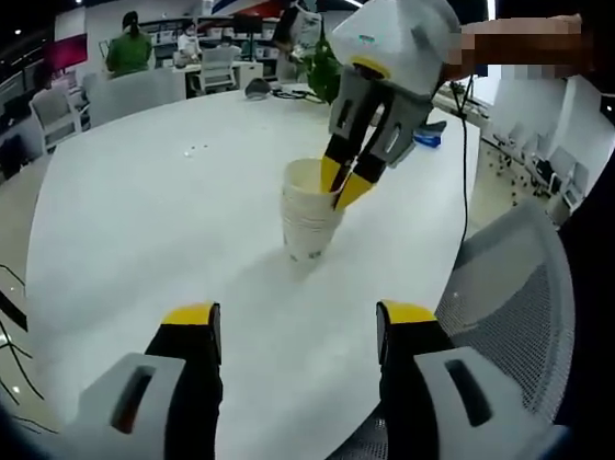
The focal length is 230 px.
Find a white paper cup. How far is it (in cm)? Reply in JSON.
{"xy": [309, 218], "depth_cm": 23.4}
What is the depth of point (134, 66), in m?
1.480
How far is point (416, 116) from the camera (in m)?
0.159
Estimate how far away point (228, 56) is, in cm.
261.1
